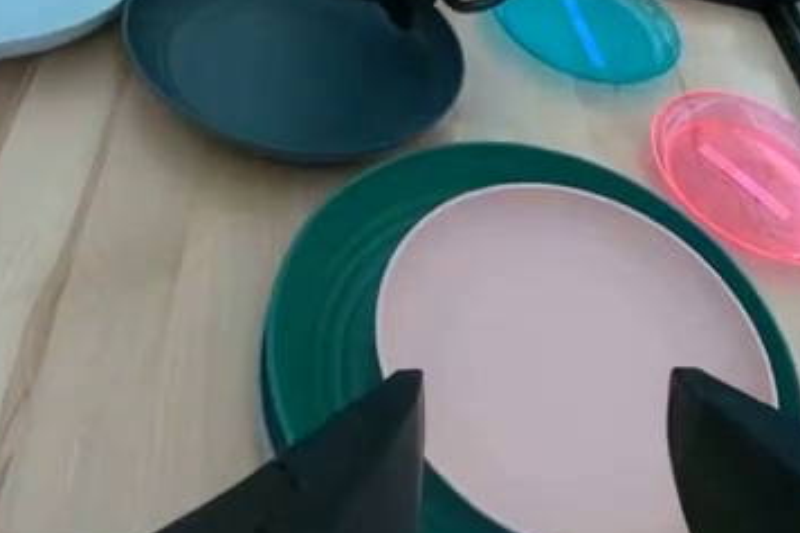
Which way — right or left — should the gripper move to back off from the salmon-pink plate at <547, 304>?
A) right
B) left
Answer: B
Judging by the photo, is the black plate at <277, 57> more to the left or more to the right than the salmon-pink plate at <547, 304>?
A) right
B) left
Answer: B
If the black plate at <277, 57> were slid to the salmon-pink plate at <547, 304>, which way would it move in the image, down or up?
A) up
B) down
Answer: B
